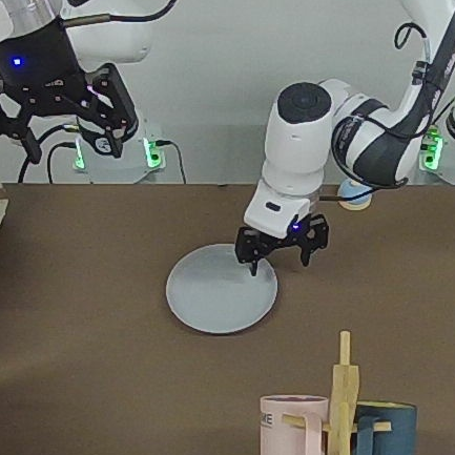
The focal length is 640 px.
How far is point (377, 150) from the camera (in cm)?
85.4
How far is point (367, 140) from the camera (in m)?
0.86
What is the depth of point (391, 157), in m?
0.86
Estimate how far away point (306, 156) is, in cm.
84.4
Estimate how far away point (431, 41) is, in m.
0.83
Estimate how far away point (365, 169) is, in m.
0.87
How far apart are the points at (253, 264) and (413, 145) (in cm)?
33.3
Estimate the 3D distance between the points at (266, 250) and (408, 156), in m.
0.28
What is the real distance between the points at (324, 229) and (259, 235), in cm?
10.8
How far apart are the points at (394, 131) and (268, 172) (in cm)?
18.1
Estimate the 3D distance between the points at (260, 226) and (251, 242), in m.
0.11
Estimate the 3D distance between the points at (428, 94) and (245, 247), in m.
0.36
